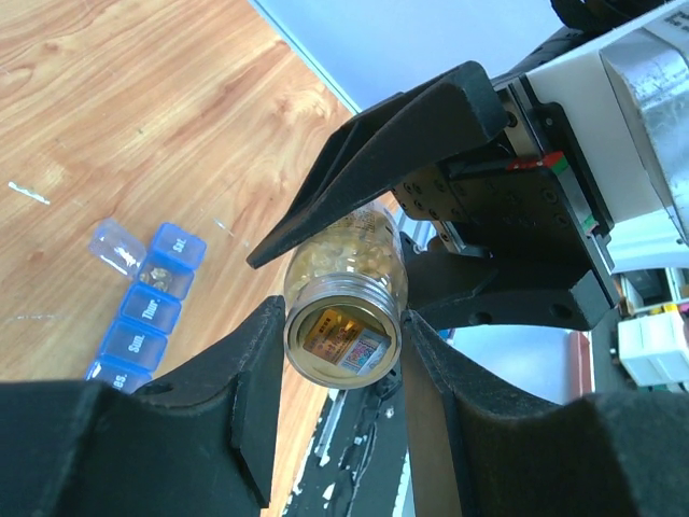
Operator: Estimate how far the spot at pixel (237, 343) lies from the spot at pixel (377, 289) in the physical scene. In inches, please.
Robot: roughly 2.1 inches
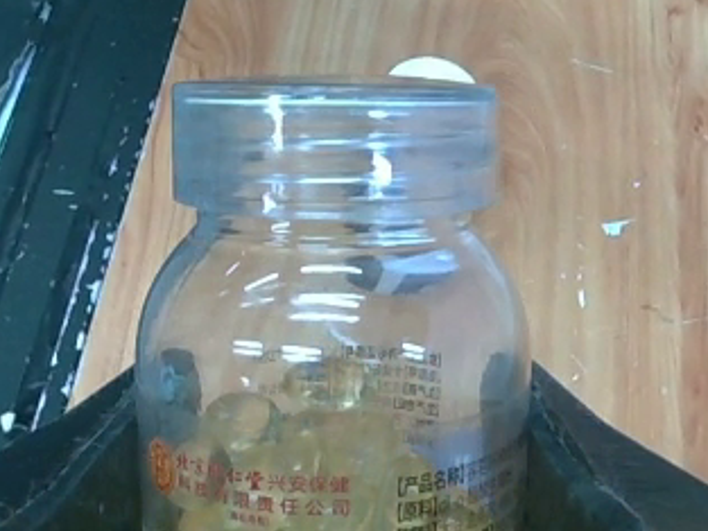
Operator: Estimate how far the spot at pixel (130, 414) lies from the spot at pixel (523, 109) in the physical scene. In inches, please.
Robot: roughly 14.1 inches
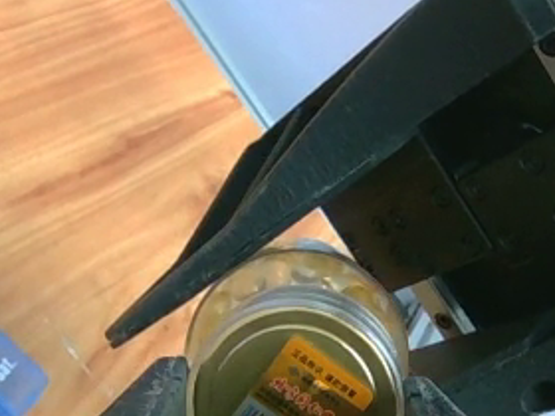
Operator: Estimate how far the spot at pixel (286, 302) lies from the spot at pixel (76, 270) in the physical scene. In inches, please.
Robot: roughly 12.8 inches
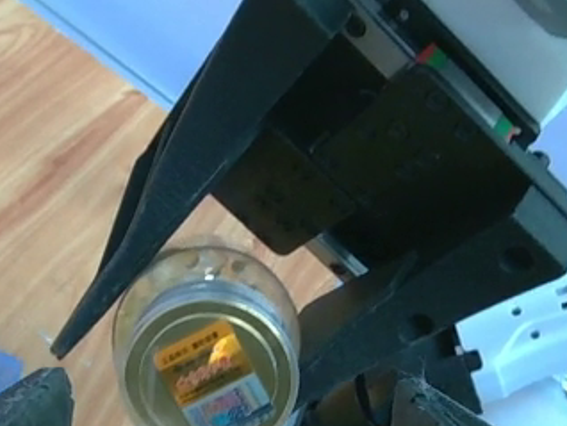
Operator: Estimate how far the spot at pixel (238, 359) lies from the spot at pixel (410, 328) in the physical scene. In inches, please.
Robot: roughly 2.4 inches
